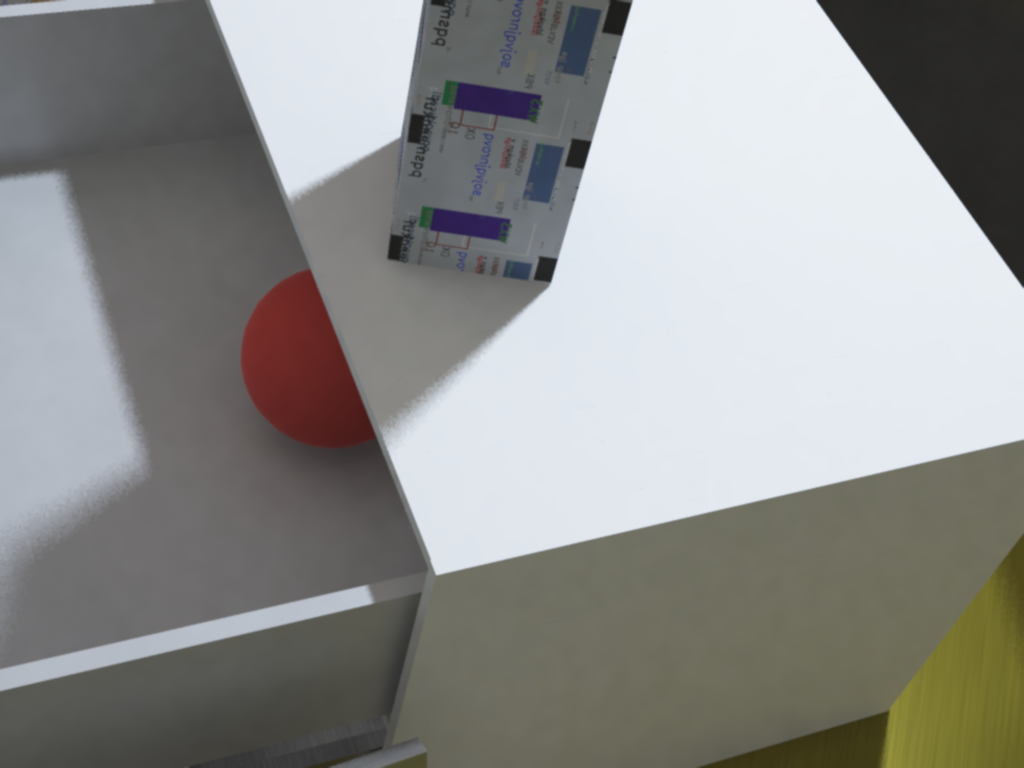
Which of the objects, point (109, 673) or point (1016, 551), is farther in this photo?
point (1016, 551)

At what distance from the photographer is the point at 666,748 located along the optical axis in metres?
0.776

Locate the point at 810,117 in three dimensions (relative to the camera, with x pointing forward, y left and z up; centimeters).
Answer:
(74.8, -14.0, 12.5)

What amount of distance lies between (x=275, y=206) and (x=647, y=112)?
20.9cm

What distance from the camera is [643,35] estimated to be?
765 millimetres

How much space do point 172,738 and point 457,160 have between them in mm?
244

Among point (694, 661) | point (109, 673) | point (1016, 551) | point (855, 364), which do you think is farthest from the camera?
point (1016, 551)

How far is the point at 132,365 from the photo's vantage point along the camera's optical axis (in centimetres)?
74.2

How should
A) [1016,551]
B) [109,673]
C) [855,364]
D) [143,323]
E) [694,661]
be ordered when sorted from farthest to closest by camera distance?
[1016,551] → [143,323] → [694,661] → [855,364] → [109,673]

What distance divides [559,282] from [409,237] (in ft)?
0.216

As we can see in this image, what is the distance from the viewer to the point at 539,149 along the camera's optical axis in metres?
0.594

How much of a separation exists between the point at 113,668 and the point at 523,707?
0.193 metres

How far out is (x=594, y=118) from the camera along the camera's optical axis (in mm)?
581

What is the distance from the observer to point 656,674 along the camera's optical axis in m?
0.697

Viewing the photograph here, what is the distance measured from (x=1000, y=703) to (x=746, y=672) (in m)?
0.214

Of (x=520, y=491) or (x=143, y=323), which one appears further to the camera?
(x=143, y=323)

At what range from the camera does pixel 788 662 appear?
2.442ft

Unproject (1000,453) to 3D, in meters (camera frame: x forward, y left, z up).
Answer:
(0.645, -0.198, -0.028)

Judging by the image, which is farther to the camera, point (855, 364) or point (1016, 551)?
point (1016, 551)

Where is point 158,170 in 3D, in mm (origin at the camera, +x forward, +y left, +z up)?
(823, 183, 110)

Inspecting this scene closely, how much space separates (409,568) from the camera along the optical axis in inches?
27.52

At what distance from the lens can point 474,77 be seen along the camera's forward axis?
568mm

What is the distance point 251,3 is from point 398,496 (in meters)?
0.235
